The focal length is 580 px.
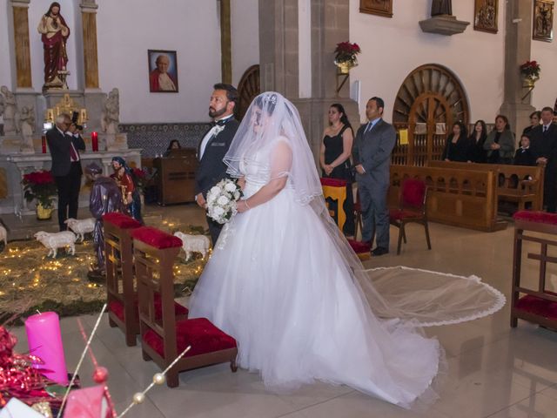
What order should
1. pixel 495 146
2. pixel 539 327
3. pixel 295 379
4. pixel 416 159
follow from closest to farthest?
pixel 295 379 < pixel 539 327 < pixel 495 146 < pixel 416 159

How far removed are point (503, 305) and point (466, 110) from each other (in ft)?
28.3

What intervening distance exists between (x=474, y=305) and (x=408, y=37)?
7776 mm

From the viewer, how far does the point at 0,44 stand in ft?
36.7

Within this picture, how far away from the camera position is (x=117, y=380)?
144 inches

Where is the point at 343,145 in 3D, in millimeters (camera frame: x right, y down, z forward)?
(825, -803, 7363)

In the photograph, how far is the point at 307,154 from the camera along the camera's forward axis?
402 cm

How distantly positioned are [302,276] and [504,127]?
26.0 ft

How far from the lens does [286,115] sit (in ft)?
12.8

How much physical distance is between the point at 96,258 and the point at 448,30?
28.6 ft

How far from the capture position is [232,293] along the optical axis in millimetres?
3887

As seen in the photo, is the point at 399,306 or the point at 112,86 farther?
the point at 112,86

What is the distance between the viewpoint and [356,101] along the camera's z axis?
9.73 m

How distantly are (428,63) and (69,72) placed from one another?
7268mm

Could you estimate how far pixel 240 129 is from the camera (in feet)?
13.5

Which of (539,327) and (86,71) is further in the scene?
(86,71)

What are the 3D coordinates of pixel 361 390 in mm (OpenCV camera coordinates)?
(490, 1069, 3408)

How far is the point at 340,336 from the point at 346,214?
399 cm

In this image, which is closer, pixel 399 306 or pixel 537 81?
pixel 399 306

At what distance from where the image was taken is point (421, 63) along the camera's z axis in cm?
1184

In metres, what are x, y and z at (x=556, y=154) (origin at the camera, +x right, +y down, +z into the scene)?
(4.50, -0.88, 9.36)

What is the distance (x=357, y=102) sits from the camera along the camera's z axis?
9617 mm

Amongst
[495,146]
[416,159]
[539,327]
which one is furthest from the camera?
[416,159]
